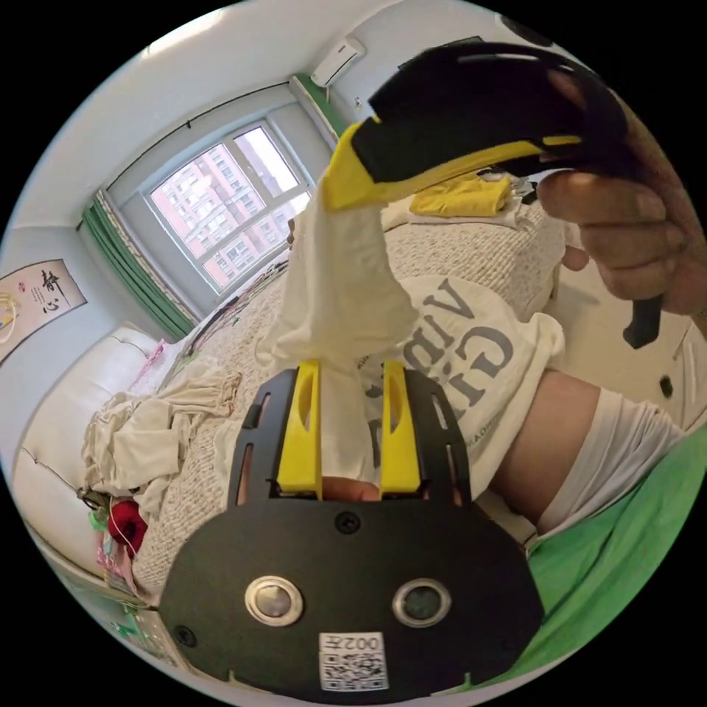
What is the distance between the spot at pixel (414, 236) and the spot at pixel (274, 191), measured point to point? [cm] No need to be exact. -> The Euclidean distance from the spot at pixel (414, 236) to the spot at pixel (274, 191) measures 286cm.
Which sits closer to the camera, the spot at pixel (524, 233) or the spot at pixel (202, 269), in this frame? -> The spot at pixel (524, 233) and the spot at pixel (202, 269) differ in depth, and the closer of them is the spot at pixel (524, 233).
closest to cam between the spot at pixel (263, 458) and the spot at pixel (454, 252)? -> Between the spot at pixel (454, 252) and the spot at pixel (263, 458), the nearer to the camera turns out to be the spot at pixel (263, 458).
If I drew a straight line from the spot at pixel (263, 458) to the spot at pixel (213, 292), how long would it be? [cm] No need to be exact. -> Measured point to point, the spot at pixel (263, 458) and the spot at pixel (213, 292) are 307cm apart.
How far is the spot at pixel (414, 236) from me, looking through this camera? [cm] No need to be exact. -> The spot at pixel (414, 236) appears at a camera distance of 54cm.
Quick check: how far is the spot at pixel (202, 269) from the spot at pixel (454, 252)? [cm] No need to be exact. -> The direct distance between the spot at pixel (202, 269) and the spot at pixel (454, 252) works out to 302cm.
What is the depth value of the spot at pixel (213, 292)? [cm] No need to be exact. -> The spot at pixel (213, 292) is at a depth of 229cm.
